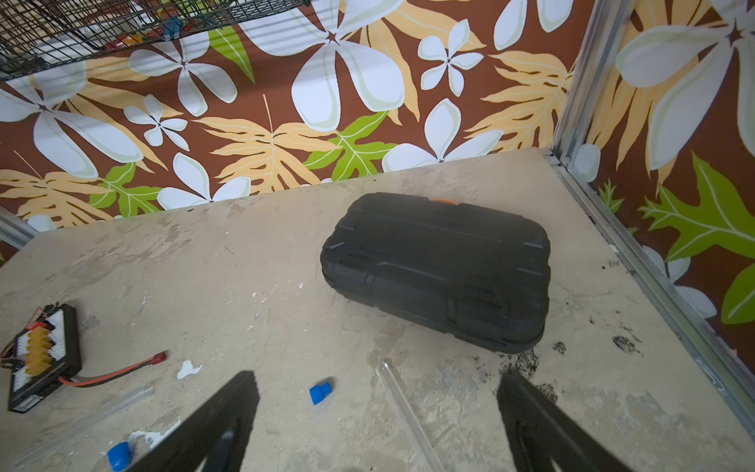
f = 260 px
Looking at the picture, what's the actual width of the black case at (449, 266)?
5.5 inches

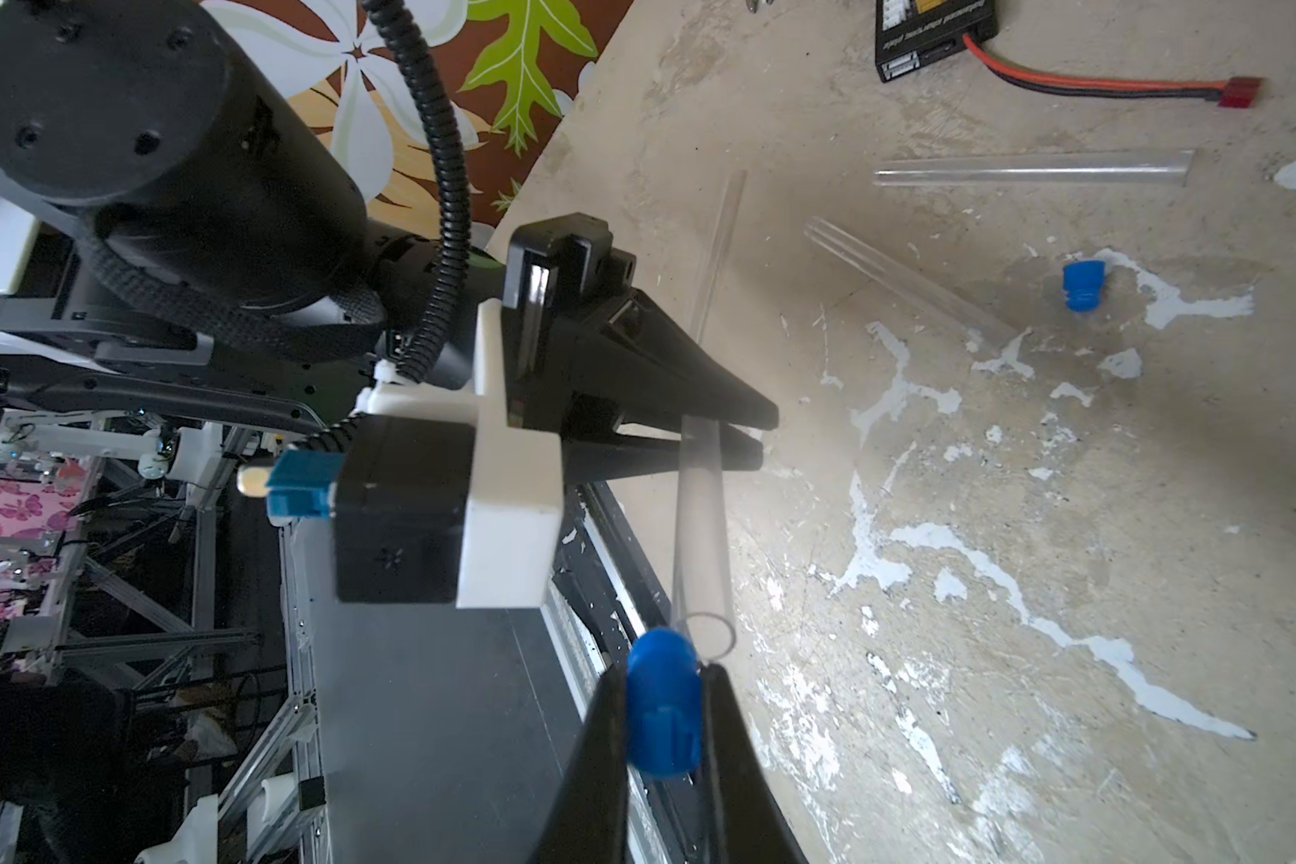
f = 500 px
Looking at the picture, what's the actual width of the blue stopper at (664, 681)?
0.5 inches

